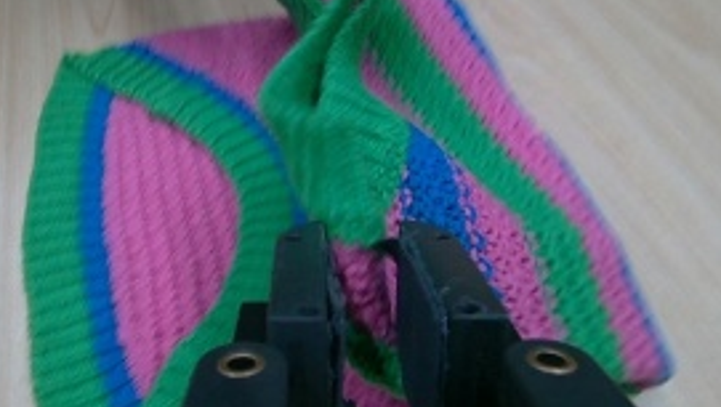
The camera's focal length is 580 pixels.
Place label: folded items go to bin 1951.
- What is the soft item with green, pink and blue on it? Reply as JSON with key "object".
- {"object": "knitted fabric item"}
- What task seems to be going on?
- A gripper seems to be grasping or handling a piece of fabric.
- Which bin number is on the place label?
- The label gives bin 1951.
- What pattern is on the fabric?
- Green, blue and pink stripes
- In this photo, does the point at (333,344) lie less than 0.046 meters from the point the shot was taken from? Return a boolean.
- false
- Tell me how far into the scene the point at (690,304) sits, measured from the camera. In m, please.
- 0.178 meters
- What's the distance to the knit at (152,216) from the camera position? In m, please.
- 0.173 meters
